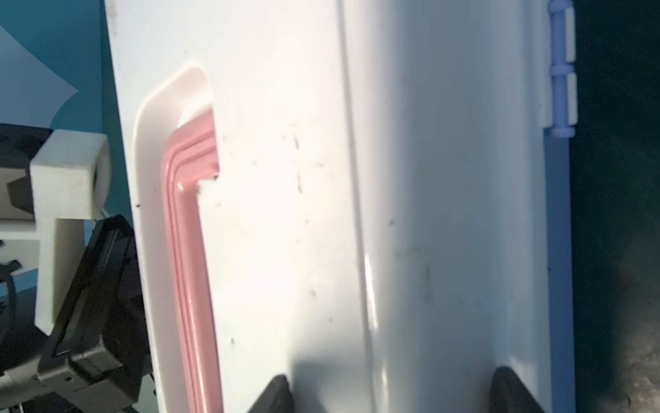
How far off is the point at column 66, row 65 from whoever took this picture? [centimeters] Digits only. 57.8
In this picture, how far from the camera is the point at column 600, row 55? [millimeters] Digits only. 129
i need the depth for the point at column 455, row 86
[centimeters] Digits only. 6.7
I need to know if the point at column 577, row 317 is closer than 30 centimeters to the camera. Yes
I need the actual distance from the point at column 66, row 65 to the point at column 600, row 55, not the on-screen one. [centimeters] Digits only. 66.7
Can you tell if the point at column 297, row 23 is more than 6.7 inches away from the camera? No
